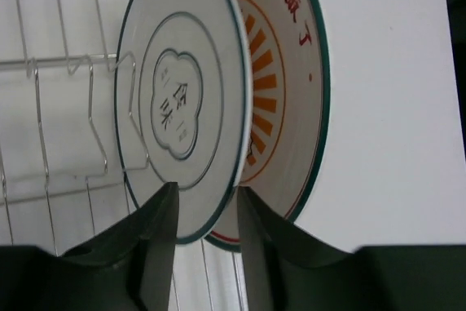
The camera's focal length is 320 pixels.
How far the fingers are from the dish rack at (36,179)?
a. 19.4 cm
b. 39.5 cm

a.

